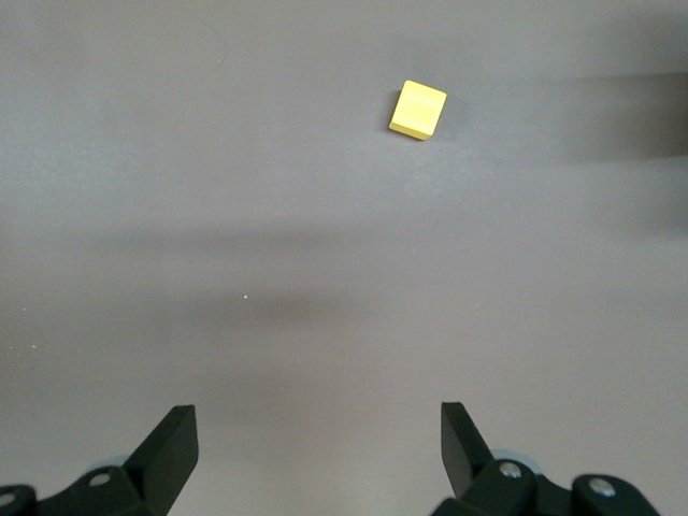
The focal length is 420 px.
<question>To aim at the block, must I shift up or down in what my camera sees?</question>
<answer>Up</answer>
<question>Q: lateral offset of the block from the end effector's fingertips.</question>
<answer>Right: 0.095 metres</answer>
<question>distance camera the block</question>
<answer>0.476 metres</answer>
